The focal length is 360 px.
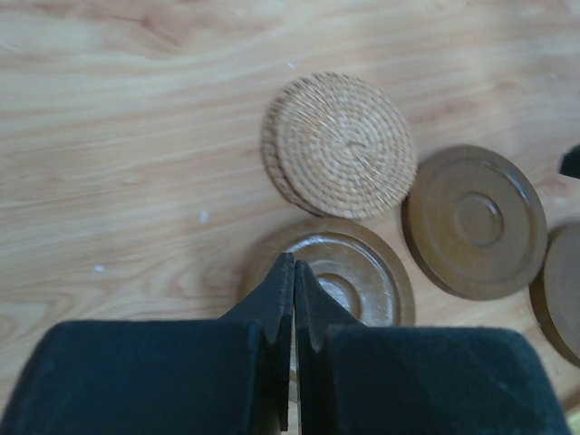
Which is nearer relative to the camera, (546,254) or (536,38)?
(546,254)

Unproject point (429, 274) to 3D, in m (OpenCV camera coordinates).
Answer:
(0.088, 0.035, 0.233)

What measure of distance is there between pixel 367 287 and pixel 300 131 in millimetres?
107

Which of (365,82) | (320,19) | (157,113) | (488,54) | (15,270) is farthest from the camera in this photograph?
(488,54)

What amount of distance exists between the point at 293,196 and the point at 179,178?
0.233 ft

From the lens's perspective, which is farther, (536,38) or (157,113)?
(536,38)

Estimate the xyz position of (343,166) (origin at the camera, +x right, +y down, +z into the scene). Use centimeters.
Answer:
(3.1, -3.5, 22.8)

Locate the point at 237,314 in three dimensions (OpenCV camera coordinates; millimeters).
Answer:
(-14, 22, 83)

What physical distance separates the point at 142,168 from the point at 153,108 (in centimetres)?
4.1

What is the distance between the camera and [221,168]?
224 millimetres

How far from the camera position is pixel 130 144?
21.6 centimetres

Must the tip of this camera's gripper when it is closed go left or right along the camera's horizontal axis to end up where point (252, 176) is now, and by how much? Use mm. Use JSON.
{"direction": "left", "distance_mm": 27}

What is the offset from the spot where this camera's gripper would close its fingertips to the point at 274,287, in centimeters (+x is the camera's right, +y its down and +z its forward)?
(-0.6, 0.1, -4.5)

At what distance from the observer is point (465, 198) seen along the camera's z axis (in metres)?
0.250

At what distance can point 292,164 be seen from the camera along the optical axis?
222mm

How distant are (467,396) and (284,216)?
7.74 inches

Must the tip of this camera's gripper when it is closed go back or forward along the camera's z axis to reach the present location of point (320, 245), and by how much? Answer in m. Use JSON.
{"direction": "forward", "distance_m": 0.071}

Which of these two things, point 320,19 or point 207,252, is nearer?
point 207,252

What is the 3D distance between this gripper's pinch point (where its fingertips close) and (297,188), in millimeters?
81

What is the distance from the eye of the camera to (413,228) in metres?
0.233

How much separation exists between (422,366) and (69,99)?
252 mm

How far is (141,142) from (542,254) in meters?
0.285

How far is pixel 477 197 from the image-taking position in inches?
9.89

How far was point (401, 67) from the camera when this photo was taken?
0.271 m

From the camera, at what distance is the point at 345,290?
22.1 cm

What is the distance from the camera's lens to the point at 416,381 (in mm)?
31

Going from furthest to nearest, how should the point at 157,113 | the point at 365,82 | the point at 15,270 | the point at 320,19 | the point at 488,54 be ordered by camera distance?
the point at 488,54 → the point at 320,19 → the point at 365,82 → the point at 157,113 → the point at 15,270
